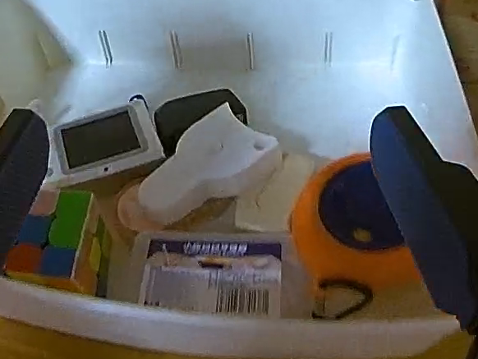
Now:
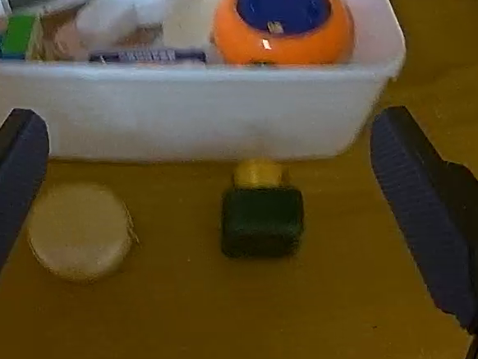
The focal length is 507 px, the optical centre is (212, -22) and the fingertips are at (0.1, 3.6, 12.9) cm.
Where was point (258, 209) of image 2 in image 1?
out of view
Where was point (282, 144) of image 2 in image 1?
[357, 356]
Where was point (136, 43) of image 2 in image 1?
[206, 219]
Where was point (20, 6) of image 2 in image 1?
[78, 166]
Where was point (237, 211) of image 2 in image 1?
out of view
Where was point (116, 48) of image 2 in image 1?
[182, 230]
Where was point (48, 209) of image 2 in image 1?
out of view
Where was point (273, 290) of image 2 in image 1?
out of view
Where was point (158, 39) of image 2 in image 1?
[232, 212]
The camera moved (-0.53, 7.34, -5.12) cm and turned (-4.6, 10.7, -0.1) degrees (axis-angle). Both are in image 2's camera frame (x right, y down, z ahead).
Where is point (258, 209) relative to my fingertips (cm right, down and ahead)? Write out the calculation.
In image 1: out of view, so can't triangulate
Estimated depth ≈ 21.3 cm
Right of the camera ≈ 2.1 cm
Down from the camera ≈ 10.5 cm
From the fingertips = (right, down, depth) - fingertips = (2.1, 10.5, 21.3) - (0.1, 3.6, 12.9) = (2.0, 6.9, 8.4) cm
Between the fingers? no
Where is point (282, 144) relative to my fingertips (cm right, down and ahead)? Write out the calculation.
In image 1: (357, 356)
Lens distortion: too large to triangulate
Estimated depth ≈ 25.7 cm
Right of the camera ≈ 3.7 cm
Down from the camera ≈ 8.8 cm
From the fingertips = (right, down, depth) - fingertips = (3.7, 8.8, 25.7) - (0.1, 3.6, 12.9) = (3.6, 5.2, 12.8) cm
Between the fingers? no
